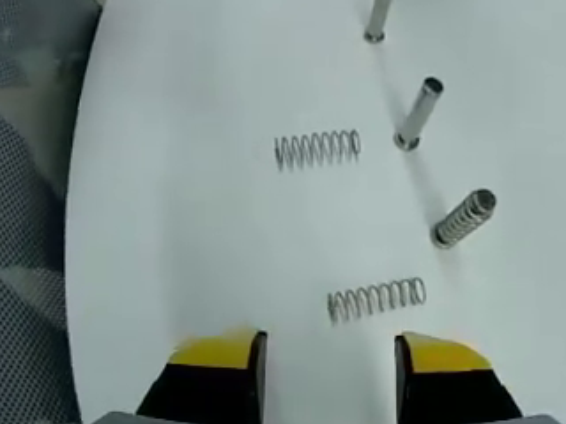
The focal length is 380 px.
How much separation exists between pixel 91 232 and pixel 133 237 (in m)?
0.032

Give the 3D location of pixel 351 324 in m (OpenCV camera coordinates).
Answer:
(0.036, 0.061, 0.194)

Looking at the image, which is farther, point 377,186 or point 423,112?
point 377,186

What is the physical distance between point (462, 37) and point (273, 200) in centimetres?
21.7

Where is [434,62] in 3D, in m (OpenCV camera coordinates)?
(0.117, -0.115, 0.258)

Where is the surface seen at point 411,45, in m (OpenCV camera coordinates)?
(0.101, -0.133, 0.265)

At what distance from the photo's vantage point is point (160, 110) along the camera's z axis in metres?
0.247

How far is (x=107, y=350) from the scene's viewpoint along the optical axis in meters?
0.191

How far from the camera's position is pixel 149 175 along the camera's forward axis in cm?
22.9

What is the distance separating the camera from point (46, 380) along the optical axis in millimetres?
184

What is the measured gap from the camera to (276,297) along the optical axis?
0.201 m

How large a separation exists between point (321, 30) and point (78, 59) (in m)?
0.213

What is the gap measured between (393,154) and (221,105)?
12.0cm

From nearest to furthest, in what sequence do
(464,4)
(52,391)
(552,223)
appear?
(52,391) < (552,223) < (464,4)

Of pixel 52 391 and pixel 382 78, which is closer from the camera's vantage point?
pixel 52 391

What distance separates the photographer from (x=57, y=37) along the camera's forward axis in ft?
0.831

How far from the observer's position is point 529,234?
0.207m

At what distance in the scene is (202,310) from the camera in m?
0.199

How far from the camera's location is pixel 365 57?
10.23 inches

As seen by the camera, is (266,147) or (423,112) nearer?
(423,112)

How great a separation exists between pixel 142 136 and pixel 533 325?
0.281 metres

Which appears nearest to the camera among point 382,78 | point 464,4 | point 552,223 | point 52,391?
point 52,391

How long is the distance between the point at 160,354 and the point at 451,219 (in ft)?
0.569
